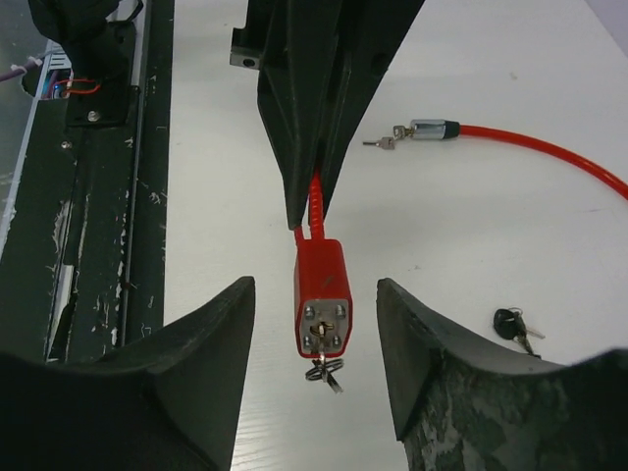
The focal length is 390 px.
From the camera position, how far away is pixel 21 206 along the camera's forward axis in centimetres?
41.5

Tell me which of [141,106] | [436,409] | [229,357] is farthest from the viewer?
[141,106]

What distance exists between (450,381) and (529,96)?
603 millimetres

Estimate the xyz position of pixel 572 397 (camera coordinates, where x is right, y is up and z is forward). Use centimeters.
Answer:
(2.6, -1.6, 3.8)

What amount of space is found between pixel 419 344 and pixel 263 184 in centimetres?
38.7

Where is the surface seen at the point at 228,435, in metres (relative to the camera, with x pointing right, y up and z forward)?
(-0.023, -0.051, 0.100)

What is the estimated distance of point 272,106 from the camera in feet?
0.641

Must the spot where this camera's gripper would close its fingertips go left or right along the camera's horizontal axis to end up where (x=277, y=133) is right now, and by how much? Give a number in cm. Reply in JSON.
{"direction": "left", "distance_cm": 2.0}

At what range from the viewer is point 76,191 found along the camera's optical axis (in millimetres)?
430

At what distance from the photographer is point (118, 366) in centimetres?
6.5

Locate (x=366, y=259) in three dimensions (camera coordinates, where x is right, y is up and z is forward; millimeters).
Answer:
(53, -21, 416)

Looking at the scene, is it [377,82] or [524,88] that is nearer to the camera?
[377,82]

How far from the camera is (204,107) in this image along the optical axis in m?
0.501

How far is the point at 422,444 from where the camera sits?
8.2cm

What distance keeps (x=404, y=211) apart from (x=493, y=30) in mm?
387

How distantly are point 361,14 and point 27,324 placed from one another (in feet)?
1.312

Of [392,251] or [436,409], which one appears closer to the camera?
[436,409]

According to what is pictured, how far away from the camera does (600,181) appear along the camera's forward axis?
48.4 centimetres

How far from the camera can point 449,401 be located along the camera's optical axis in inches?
2.51

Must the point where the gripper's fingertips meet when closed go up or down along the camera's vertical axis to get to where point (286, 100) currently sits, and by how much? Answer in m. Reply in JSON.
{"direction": "up", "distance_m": 0.084}

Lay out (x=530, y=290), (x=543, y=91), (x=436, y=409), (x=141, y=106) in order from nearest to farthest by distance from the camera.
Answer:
1. (x=436, y=409)
2. (x=530, y=290)
3. (x=141, y=106)
4. (x=543, y=91)

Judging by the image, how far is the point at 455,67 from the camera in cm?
56.4

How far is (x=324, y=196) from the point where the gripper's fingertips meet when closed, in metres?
0.049

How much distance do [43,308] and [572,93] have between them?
0.721m

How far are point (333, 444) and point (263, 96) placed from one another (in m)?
0.291

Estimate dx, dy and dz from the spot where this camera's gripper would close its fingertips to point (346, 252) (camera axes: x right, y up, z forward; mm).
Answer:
(33, 5, 269)
